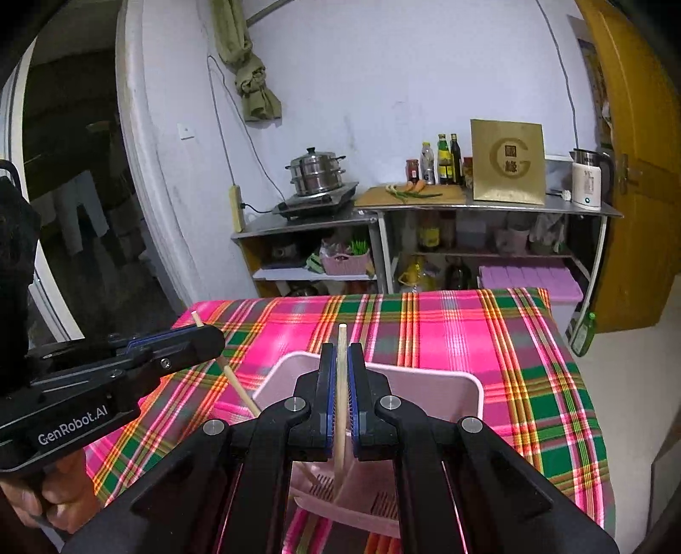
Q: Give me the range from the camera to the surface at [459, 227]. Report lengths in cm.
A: 118.8 cm
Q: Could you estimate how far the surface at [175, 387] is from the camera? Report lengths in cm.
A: 36.3 cm
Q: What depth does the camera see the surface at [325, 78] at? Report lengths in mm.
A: 1092 mm
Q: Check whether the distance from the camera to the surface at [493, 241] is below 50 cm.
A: no
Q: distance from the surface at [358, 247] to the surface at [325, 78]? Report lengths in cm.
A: 97.7 cm
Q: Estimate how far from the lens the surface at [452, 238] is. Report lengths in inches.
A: 48.6 in
